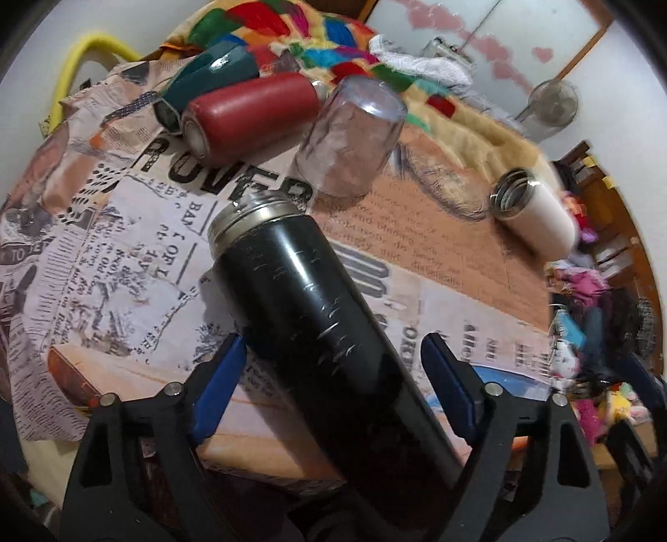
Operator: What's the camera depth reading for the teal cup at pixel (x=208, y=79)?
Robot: 145 millimeters
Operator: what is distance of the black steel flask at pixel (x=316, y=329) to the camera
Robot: 102 millimeters
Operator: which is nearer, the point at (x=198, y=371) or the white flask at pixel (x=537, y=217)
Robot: The point at (x=198, y=371)
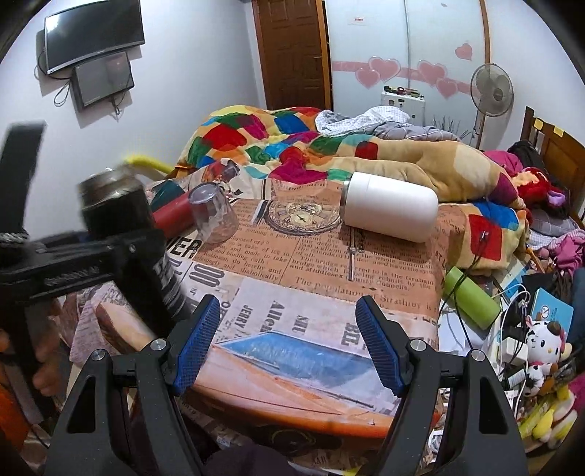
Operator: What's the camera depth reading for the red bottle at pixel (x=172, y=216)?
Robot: 374 millimeters
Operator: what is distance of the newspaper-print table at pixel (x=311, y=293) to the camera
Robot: 282 millimeters
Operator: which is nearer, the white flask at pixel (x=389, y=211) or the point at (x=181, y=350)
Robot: The point at (x=181, y=350)
